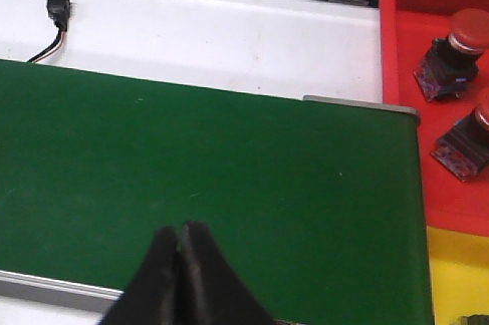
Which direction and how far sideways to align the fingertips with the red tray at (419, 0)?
right by 21.5 cm
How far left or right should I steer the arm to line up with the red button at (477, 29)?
right by 21.0 cm
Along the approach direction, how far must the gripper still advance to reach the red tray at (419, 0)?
37.4 cm
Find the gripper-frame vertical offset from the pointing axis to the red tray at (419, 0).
up by 2.1 cm
